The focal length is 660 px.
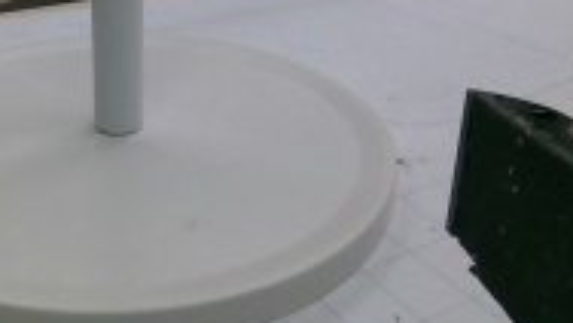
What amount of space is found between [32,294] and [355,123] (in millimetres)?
150

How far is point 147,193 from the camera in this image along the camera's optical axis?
0.722ft

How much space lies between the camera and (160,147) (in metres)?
0.25

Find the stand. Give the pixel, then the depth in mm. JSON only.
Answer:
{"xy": [120, 175], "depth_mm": 228}

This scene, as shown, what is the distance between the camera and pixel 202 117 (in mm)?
270

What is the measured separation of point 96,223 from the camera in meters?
0.20

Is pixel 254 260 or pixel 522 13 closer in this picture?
pixel 254 260

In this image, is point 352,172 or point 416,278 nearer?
point 416,278

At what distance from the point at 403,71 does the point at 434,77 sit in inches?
0.61

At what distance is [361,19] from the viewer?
0.43 metres

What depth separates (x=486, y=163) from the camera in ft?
0.34

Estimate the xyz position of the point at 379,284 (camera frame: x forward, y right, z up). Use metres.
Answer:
(0.210, 0.026, -0.036)

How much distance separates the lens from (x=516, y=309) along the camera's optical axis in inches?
3.88

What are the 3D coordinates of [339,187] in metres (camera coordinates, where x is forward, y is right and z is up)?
(0.236, 0.017, -0.008)

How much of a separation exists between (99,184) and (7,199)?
31 mm

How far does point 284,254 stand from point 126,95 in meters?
0.09

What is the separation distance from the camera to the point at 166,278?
18.5cm

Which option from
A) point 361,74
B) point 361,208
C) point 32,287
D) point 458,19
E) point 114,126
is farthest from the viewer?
point 458,19
